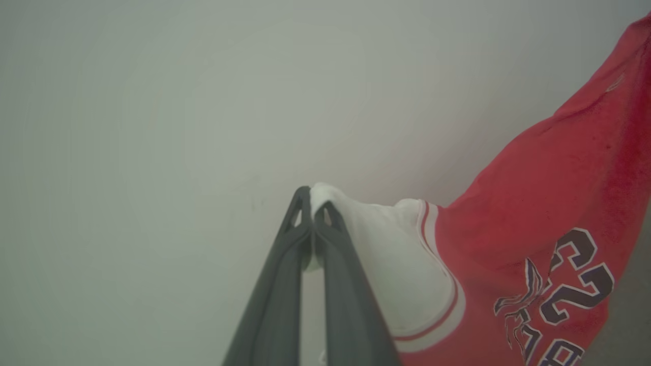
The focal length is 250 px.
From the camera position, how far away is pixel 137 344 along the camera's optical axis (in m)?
0.32

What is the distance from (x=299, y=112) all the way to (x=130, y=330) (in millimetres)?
364

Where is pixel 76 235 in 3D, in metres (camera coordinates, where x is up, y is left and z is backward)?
(-0.070, 0.283, -0.267)

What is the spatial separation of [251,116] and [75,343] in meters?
0.39

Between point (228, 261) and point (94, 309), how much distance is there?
0.588 feet

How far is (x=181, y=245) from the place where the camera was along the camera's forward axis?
295 mm

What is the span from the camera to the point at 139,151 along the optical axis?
26.2 centimetres

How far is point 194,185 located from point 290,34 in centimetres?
20.5

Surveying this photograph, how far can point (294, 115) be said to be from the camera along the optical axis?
11.07 inches

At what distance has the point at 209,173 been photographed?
27.9 centimetres

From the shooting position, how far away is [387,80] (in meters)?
0.29

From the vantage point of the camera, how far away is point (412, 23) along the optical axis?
0.28m

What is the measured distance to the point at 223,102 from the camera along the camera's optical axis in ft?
0.89

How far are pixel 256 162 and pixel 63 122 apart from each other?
0.719 feet

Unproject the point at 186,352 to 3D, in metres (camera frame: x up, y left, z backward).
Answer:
(-0.262, 0.205, -0.351)

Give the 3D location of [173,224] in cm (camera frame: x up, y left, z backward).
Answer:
(-5.9, 17.8, -28.6)

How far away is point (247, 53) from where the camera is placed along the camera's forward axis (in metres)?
0.28

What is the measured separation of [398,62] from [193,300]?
0.41 m
